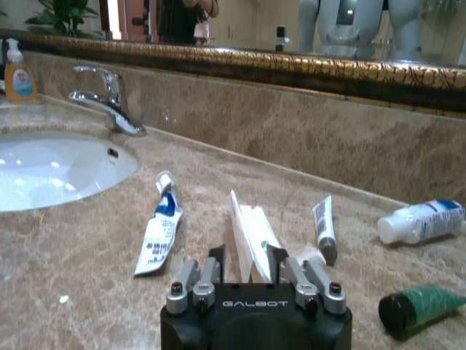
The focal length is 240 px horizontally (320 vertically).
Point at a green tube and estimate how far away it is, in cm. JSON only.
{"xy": [418, 307], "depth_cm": 21.2}
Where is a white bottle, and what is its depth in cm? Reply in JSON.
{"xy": [423, 219], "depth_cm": 31.5}
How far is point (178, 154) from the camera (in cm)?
54.4
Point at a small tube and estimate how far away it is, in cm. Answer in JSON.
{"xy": [325, 227], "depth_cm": 30.9}
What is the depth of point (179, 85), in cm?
62.4
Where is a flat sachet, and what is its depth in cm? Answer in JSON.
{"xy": [161, 232], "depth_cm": 29.4}
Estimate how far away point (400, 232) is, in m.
0.31
